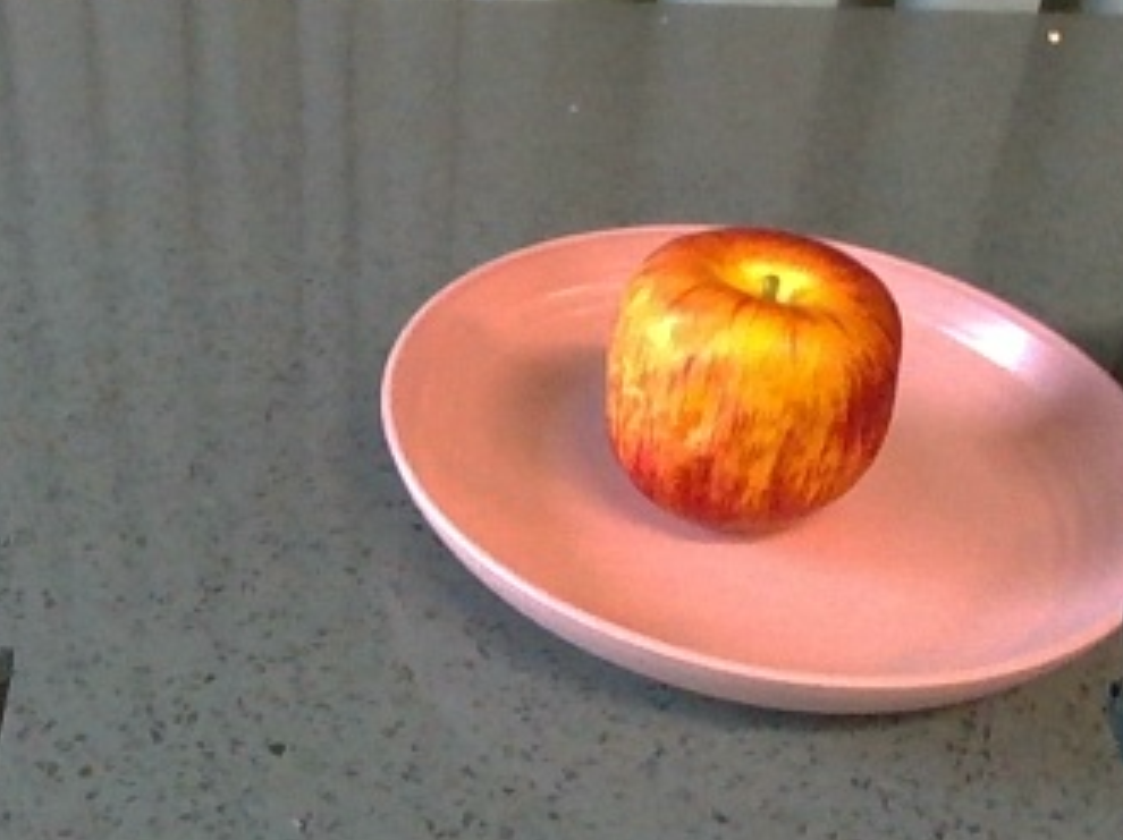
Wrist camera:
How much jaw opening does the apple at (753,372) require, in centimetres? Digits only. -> 6.7
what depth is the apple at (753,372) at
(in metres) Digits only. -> 0.300
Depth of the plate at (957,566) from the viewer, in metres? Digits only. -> 0.326
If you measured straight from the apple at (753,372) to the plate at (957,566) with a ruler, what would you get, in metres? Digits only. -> 0.079
